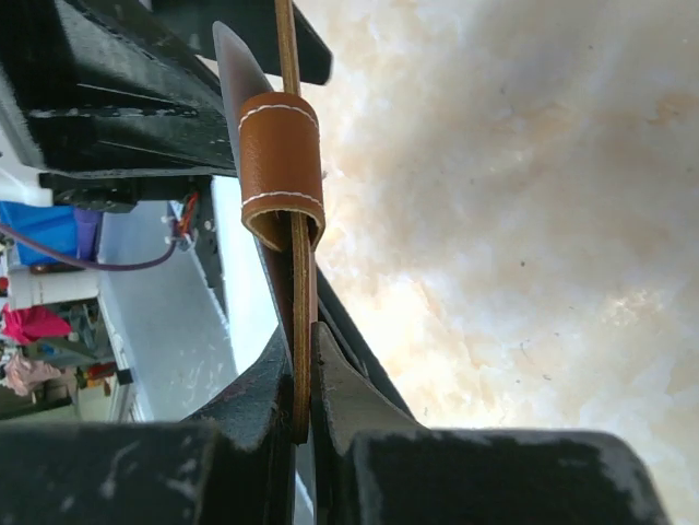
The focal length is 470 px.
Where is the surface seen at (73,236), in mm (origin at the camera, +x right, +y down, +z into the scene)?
(-553, -52, 907)

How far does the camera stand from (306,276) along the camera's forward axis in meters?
0.105

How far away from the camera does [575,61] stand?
206 millimetres

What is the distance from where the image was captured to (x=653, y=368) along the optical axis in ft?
0.639

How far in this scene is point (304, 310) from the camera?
10.4 cm

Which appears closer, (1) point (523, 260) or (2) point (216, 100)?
(2) point (216, 100)

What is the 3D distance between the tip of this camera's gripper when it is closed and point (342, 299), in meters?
0.194

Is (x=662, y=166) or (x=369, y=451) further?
(x=662, y=166)

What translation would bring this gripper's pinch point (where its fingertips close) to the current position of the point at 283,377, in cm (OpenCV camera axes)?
(0.0, 0.3, -5.0)

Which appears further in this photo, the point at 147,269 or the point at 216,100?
the point at 147,269

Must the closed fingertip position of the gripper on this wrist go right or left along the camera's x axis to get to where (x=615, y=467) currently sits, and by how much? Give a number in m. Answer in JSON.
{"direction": "right", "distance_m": 0.032}

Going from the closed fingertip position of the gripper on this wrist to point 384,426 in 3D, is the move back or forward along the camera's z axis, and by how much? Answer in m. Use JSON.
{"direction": "back", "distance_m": 0.075}

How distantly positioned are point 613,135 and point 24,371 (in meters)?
3.433

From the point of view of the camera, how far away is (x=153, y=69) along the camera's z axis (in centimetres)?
13.3

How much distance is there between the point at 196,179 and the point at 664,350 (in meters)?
0.439

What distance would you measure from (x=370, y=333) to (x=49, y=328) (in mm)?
2797

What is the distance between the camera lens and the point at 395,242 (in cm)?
29.6

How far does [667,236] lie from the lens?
0.187m

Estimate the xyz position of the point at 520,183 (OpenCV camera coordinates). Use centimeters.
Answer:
(8.1, -3.8, 23.0)

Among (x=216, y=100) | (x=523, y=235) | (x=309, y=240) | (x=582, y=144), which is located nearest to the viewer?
(x=309, y=240)

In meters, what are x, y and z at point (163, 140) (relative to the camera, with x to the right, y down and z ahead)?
(-0.063, -0.041, 0.155)

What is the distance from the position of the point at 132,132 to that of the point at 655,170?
19.3 cm

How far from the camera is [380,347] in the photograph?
0.316 metres

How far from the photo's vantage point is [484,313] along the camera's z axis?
0.252 m

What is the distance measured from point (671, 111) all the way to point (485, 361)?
0.456 feet

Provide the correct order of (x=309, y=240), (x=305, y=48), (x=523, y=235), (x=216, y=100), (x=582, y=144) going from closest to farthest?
1. (x=309, y=240)
2. (x=216, y=100)
3. (x=305, y=48)
4. (x=582, y=144)
5. (x=523, y=235)

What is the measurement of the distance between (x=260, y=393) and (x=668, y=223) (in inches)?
6.83
